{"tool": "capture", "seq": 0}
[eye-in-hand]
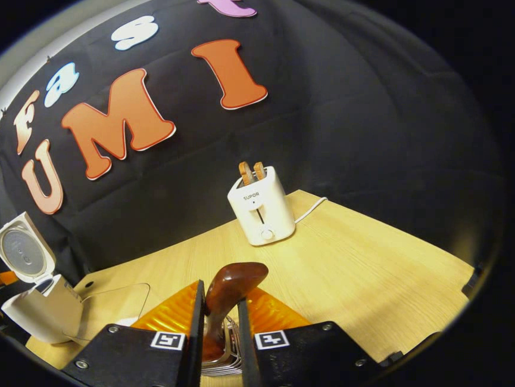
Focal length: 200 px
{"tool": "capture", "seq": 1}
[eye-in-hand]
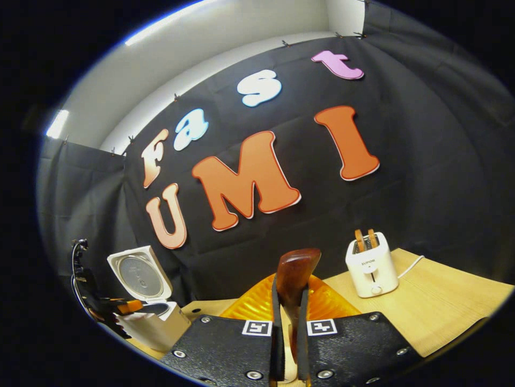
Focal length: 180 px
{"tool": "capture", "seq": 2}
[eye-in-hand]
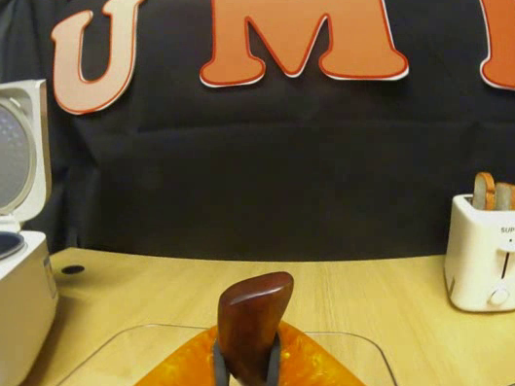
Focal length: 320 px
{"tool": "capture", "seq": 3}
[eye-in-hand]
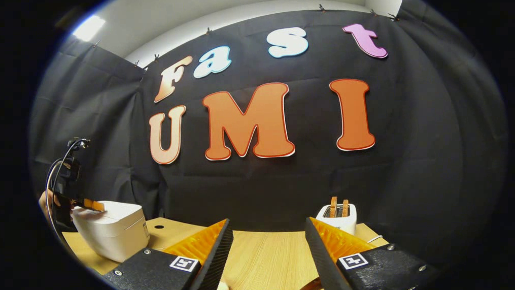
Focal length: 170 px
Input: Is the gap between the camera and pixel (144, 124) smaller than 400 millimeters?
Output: no
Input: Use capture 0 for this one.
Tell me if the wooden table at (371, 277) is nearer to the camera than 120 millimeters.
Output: no
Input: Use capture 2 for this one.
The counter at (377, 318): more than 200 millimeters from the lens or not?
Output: yes
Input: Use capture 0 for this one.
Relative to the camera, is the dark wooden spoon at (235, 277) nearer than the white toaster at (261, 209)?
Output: yes
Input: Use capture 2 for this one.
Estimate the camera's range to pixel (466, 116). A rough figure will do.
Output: 450 millimeters
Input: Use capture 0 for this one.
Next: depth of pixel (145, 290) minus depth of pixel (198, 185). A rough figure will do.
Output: -184 millimeters
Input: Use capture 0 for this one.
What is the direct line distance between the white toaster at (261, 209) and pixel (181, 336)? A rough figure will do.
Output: 366 millimeters
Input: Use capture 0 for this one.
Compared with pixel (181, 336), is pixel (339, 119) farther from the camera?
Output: yes
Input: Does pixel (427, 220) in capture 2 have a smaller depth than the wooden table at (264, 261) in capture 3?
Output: no
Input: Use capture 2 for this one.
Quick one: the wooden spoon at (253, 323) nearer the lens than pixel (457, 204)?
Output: yes
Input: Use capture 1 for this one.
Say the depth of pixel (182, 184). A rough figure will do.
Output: 719 millimeters
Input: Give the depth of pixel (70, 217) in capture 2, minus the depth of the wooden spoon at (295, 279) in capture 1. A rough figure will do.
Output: 611 millimeters
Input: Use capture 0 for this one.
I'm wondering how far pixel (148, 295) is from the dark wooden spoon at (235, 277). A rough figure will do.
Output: 452 millimeters
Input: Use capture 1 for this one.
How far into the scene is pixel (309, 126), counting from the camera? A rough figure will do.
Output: 550 millimeters
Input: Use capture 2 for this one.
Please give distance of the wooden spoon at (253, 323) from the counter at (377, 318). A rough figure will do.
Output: 363 millimeters
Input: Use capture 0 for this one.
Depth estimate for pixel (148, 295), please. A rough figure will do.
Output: 367 millimeters
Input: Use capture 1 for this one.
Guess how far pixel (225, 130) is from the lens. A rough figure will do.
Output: 660 millimeters
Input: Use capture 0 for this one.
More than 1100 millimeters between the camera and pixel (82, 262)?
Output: no
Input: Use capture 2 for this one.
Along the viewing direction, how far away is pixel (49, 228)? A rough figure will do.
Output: 726 millimeters
